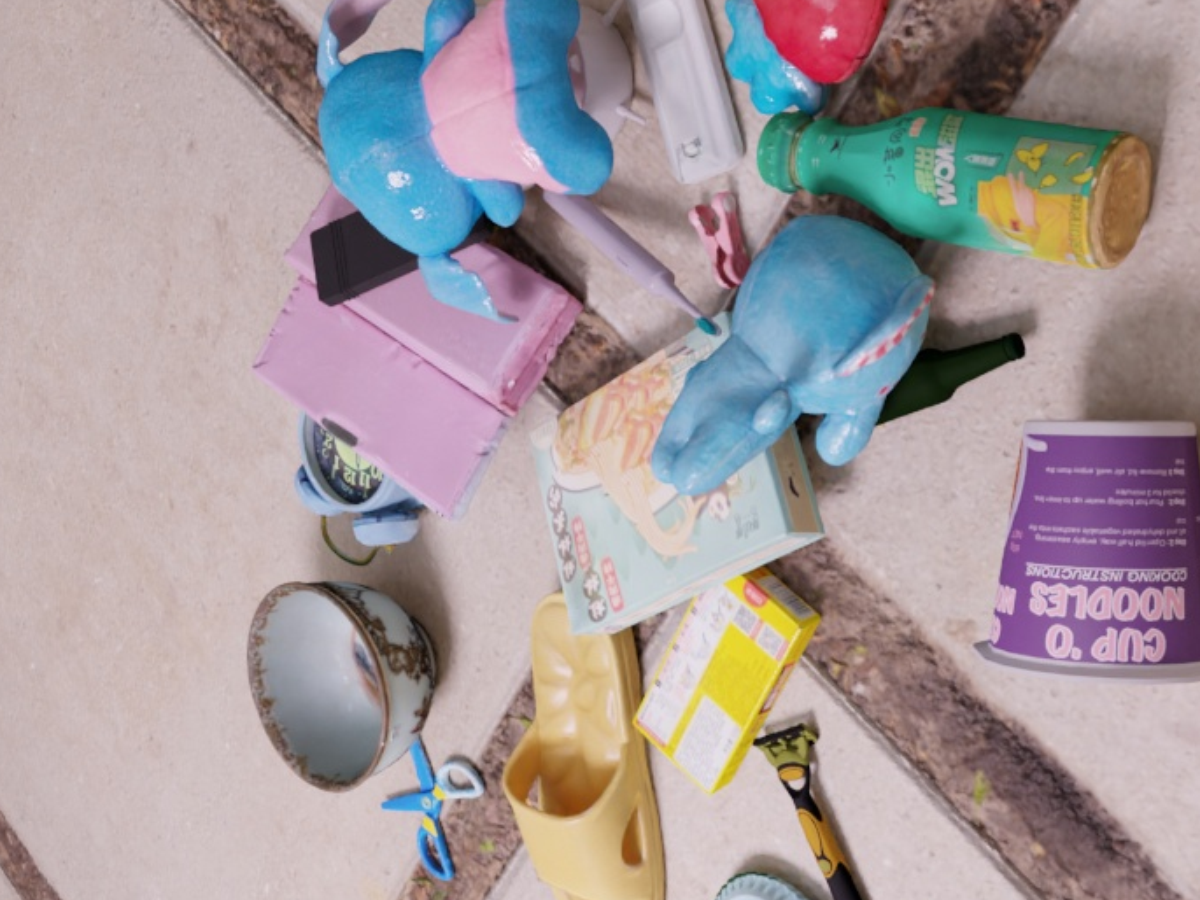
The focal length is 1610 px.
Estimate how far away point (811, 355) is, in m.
0.803
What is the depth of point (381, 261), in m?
1.081
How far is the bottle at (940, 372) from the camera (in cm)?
88.9
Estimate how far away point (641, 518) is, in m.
0.976
